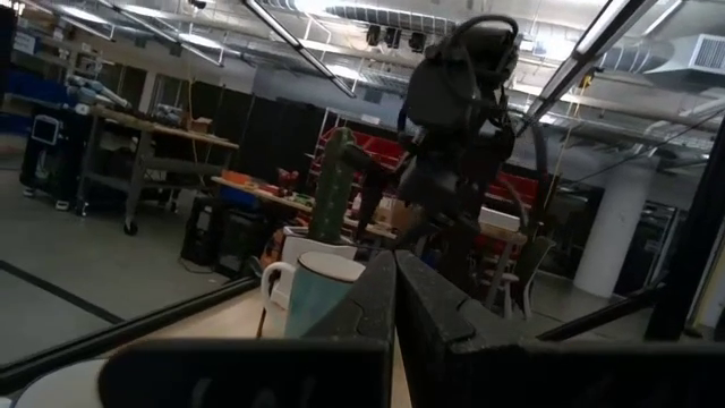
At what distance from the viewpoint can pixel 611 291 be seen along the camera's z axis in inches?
177.00

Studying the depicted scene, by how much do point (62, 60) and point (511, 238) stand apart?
201.20 inches

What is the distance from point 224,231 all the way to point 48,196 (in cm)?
200.0

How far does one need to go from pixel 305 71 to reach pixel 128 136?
2.338m

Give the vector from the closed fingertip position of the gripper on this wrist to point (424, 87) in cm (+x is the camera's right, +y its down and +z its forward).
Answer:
(4.1, -12.2, 20.7)

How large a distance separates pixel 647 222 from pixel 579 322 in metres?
4.892

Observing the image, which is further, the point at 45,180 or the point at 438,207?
the point at 45,180

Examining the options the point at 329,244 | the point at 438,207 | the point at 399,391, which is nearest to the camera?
the point at 438,207

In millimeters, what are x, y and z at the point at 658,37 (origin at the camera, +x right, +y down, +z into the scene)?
(2396, -1383, 2961)

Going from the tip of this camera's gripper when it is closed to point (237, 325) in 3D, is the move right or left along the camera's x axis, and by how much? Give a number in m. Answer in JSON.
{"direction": "left", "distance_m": 0.201}

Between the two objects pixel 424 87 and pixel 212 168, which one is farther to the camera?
pixel 212 168

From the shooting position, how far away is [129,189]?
133.75 inches

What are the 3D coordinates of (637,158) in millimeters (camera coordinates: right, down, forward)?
(3387, -614, 4518)

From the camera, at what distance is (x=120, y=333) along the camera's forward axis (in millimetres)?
427

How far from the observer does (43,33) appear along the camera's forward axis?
4.036 metres

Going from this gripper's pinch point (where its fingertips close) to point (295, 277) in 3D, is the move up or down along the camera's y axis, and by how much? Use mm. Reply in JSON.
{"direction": "down", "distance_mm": 60}

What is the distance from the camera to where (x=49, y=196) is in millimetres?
3522

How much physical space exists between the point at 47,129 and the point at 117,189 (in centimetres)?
84.6

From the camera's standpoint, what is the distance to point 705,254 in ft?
1.947

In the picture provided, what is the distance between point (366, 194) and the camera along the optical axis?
40.7cm

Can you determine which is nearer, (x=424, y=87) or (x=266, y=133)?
(x=424, y=87)

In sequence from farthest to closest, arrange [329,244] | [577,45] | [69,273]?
[577,45], [69,273], [329,244]

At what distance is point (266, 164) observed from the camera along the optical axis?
4.203 metres

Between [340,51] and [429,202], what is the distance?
449.0 centimetres

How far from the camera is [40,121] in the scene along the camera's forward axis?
3413 millimetres

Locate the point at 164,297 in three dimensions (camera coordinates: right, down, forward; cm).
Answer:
(-126.4, 56.8, 230.1)

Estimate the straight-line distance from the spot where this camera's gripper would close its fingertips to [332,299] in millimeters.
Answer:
291
